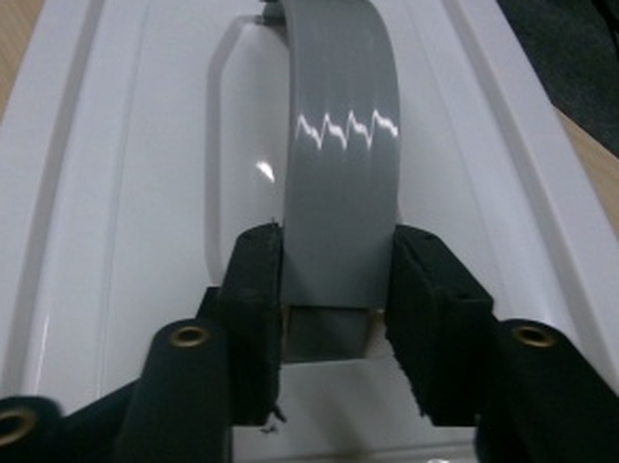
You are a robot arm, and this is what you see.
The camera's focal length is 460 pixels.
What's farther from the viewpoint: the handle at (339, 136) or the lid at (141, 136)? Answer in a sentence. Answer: The lid is more distant.
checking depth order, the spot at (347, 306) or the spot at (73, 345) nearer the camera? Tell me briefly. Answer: The spot at (347, 306), by the look of it.
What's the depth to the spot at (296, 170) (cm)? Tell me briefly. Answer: 9.9 cm or so.
